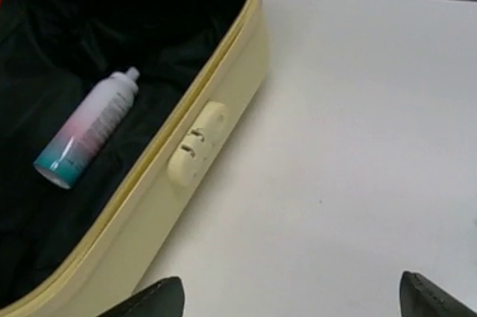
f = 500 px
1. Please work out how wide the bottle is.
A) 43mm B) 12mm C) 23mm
A
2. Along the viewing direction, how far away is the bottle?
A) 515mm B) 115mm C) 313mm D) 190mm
A
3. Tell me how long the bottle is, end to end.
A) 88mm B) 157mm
B
